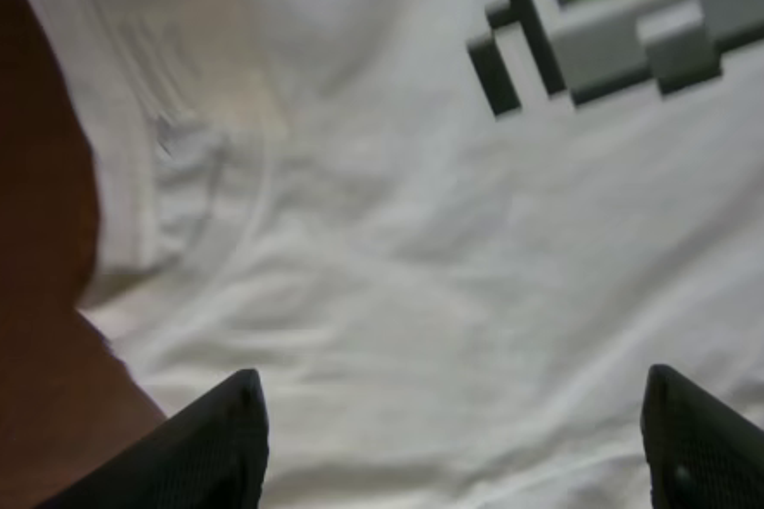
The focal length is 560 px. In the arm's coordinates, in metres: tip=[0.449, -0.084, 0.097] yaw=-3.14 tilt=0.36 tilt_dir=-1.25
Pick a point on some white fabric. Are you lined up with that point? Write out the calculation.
White fabric: pixel (450, 266)
Going straight down, the gripper lands at: (491, 263)
Gap right in the image: about -0.015 m
Gap up in the image: about -0.002 m
Image right, in the arm's axes = (cos(yaw), sin(yaw)) = (cos(-3.14), sin(-3.14)) = (-1.000, -0.002)
Image up, in the arm's axes = (-sin(yaw), cos(yaw)) = (0.002, -1.000)
Move = gap right * image right + gap up * image up = -0.015 * (-1.000, -0.002) + (-0.002) * (0.002, -1.000) = (0.015, 0.002) m
Goal = tip + move = (0.449, -0.084) + (0.015, 0.002) = (0.464, -0.082) m
Distance to move = sqrt(0.015^2 + 0.002^2) = 0.015 m
Lined up (within 0.02 m)? 0.015 < 0.02, so yes
